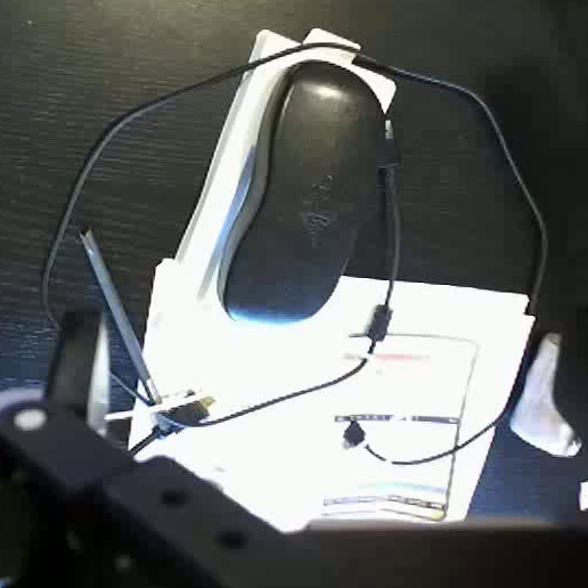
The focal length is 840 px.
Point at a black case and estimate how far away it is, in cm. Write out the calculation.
Location: (312, 190)
Edges: (275, 320), (353, 75)
Size in pixels = √((353 - 275)² + (320 - 75)²) = 257 px
Real size ≈ 15.7 cm
Depth = focal length × real size / size in pixels = 840 × 15.7 / 257 = 51.3 cm
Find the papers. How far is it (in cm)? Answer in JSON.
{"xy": [415, 383], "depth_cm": 61.9}
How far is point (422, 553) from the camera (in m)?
0.093
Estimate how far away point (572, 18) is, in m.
0.563
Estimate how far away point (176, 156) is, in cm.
53.7
